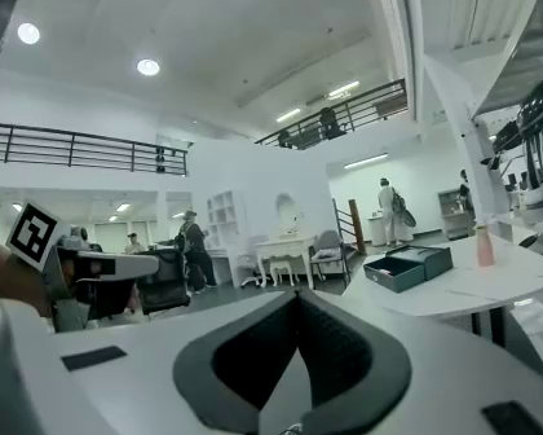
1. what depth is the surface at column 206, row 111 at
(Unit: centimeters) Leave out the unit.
658.8
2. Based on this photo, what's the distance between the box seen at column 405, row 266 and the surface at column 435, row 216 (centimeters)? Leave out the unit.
501.7
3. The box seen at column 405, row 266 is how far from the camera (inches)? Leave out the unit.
24.5
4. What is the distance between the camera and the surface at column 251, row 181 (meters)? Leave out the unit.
3.929
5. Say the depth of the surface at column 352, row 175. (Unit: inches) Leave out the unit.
202.3
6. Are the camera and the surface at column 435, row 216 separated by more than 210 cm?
yes
